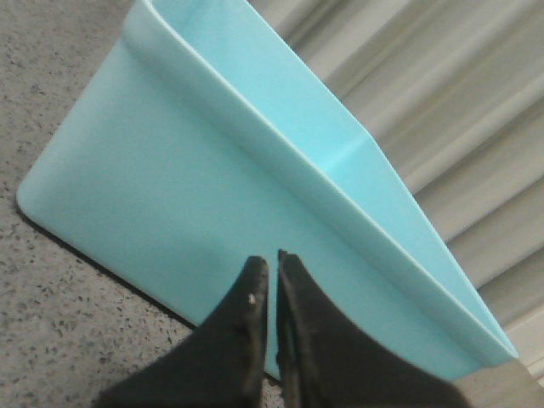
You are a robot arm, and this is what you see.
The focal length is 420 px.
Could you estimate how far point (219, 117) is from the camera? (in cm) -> About 14.7 cm
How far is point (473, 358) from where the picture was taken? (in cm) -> About 20.9 cm
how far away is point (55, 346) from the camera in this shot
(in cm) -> About 14.9 cm
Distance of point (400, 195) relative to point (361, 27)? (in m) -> About 0.313 m
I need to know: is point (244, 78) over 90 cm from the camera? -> No
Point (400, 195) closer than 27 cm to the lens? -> No
